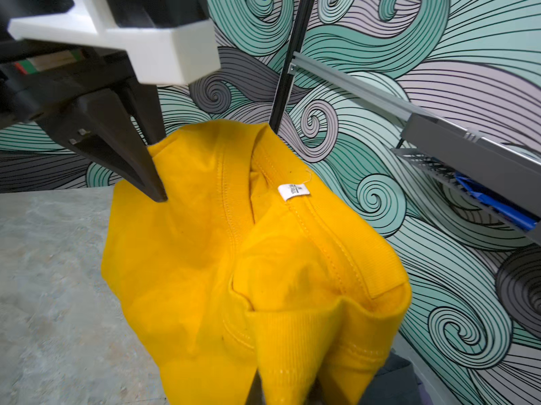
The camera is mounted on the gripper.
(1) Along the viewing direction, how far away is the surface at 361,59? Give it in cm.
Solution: 54.5
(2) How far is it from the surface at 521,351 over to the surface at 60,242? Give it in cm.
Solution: 84.5
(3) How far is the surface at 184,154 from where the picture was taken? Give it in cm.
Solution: 19.8
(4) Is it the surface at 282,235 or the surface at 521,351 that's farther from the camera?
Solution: surface at 521,351
